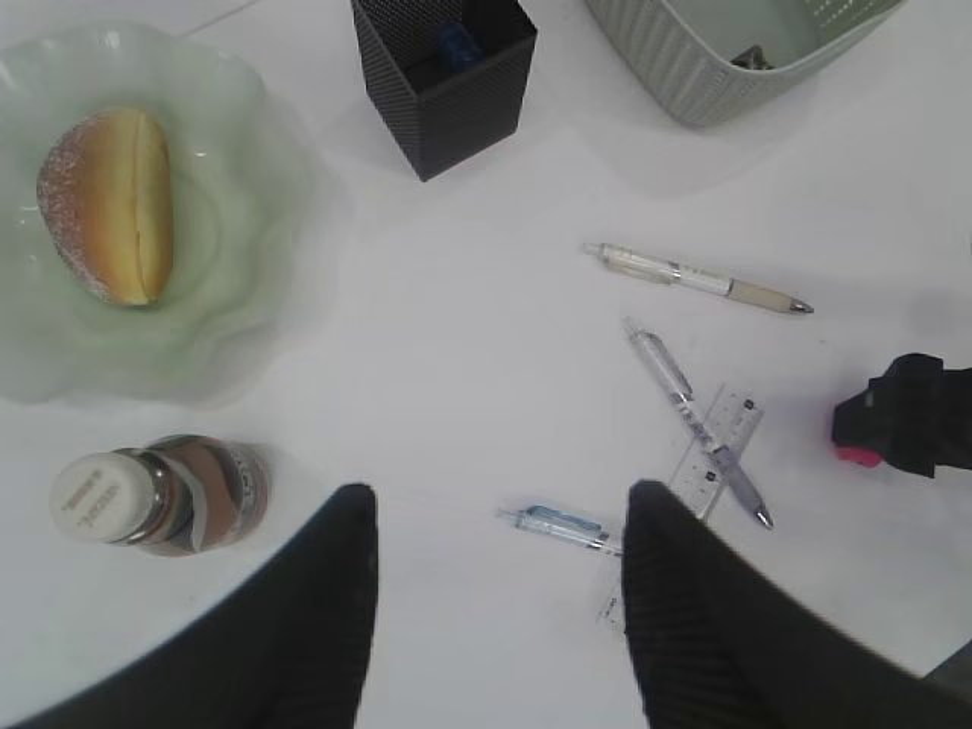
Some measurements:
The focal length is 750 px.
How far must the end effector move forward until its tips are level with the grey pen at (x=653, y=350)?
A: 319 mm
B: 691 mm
A

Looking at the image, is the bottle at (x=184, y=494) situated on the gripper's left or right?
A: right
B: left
B

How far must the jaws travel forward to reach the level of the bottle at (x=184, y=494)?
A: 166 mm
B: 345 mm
A

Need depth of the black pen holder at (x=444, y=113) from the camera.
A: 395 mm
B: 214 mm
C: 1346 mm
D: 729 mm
A

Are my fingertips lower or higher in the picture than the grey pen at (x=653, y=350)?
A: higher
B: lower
B

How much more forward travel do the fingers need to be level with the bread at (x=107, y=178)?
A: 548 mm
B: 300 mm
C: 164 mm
B

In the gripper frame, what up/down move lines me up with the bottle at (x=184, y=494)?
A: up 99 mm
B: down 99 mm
B

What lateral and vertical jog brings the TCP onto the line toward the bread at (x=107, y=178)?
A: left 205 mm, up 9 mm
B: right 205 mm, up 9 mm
A

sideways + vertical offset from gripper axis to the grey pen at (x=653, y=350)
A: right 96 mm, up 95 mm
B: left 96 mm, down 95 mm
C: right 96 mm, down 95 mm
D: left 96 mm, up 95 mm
C

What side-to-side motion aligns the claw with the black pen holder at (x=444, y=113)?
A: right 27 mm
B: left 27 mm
B

